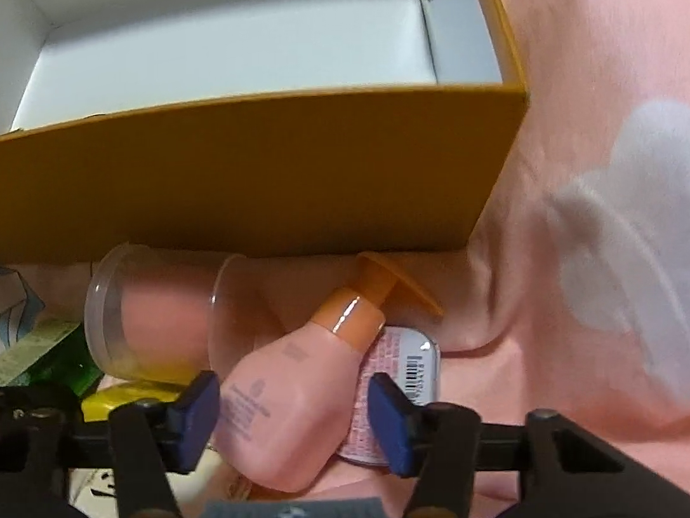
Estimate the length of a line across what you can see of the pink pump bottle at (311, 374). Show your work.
Actual span ≈ 10.0 cm
Endpoints: (238, 470), (396, 265)
Span in pixels = √((396 - 238)² + (470 - 265)²) = 259 px
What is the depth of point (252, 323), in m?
0.208
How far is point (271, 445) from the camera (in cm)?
16.2
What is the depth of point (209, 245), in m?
0.219
